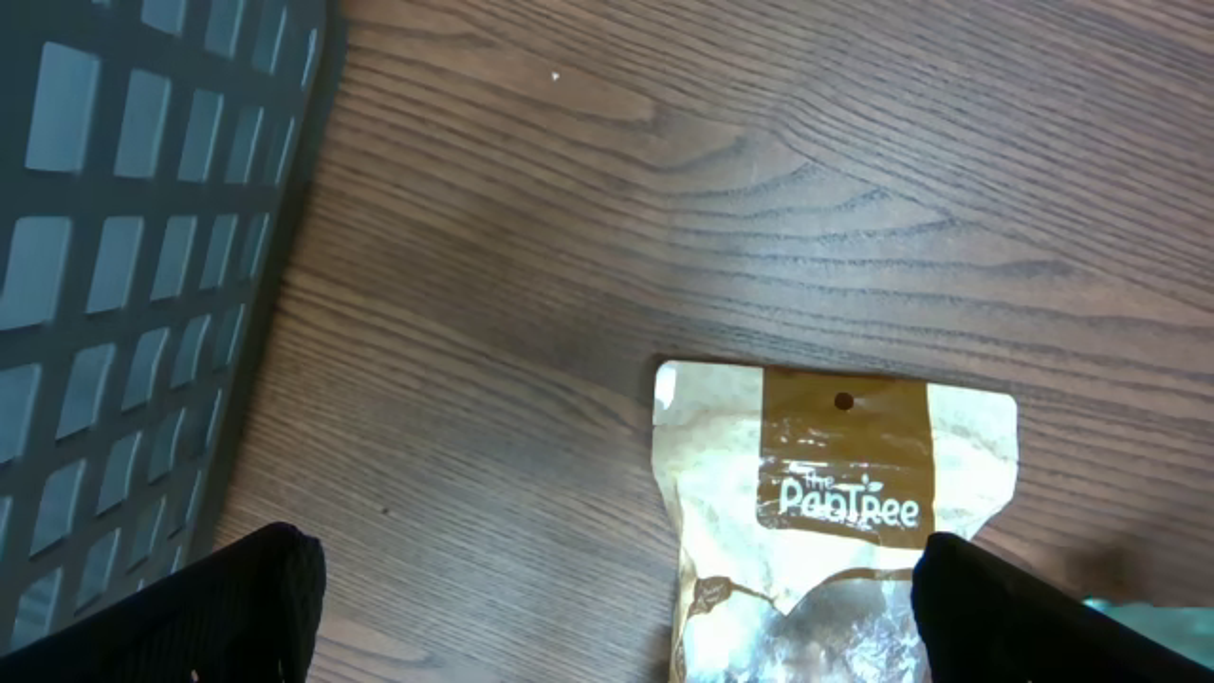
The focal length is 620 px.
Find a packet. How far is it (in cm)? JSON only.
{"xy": [820, 465], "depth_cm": 24.3}
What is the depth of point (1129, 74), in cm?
24.3
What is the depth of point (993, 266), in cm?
25.8
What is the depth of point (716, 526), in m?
0.255
